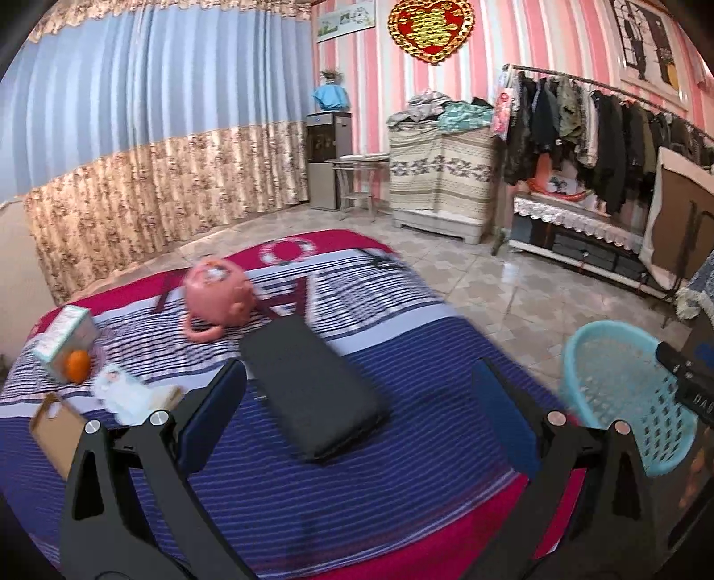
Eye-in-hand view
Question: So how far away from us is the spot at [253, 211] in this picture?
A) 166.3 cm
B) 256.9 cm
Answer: B

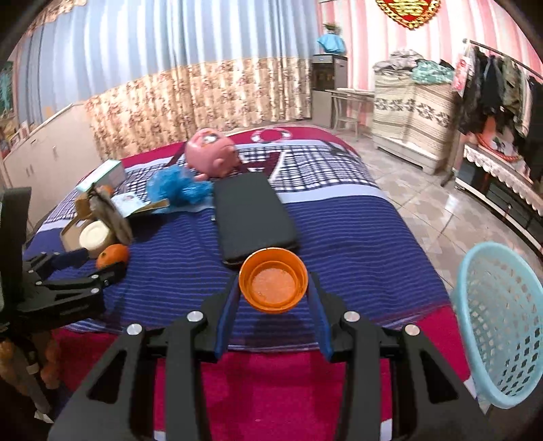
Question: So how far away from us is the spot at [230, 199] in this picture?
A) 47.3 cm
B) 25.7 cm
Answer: B

